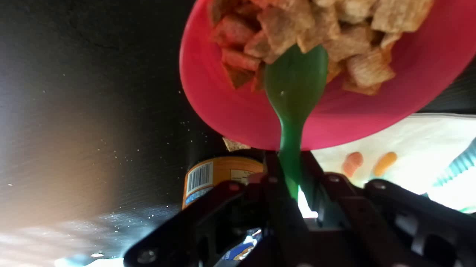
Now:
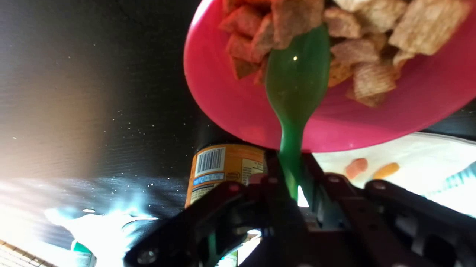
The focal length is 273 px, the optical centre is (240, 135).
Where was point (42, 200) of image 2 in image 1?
[50, 250]
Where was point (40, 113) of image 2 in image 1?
[29, 154]
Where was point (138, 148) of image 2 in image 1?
[130, 177]
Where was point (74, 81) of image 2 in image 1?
[53, 115]
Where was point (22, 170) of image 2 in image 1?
[24, 219]
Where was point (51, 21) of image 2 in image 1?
[20, 58]
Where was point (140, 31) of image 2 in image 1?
[102, 53]
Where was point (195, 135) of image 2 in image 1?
[181, 153]
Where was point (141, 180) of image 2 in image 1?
[140, 212]
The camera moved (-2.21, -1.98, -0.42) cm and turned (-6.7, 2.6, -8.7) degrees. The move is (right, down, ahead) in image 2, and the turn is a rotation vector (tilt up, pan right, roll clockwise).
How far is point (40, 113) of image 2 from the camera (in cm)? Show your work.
Match in image 1: (29, 154)
Lens distortion: small
With the camera's turn undone = (29, 154) rotated by (6.7, -2.6, 8.7) degrees = (9, 88)
Disparity in x = 9 - 40 = -31 px
Pixels from centre = 9 - 240 = -231 px
Depth = (focal length * move right - pixels from centre * move ahead) / disparity = (273 * (-2.21) - (-231) * (-0.42)) / (-31) = (-603.33 - 97.02) / (-31) = -700.35 / (-31) = 22.6 cm
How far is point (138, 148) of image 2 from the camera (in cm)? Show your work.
Match in image 1: (130, 177)
Lens distortion: small
With the camera's turn undone = (130, 177) rotated by (6.7, -2.6, 8.7) degrees = (113, 127)
Disparity in x = 113 - 138 = -25 px
Pixels from centre = 113 - 240 = -127 px
Depth = (focal length * move right - pixels from centre * move ahead) / disparity = (273 * (-2.21) - (-127) * (-0.42)) / (-25) = (-603.33 - 53.34) / (-25) = -656.67 / (-25) = 26.3 cm
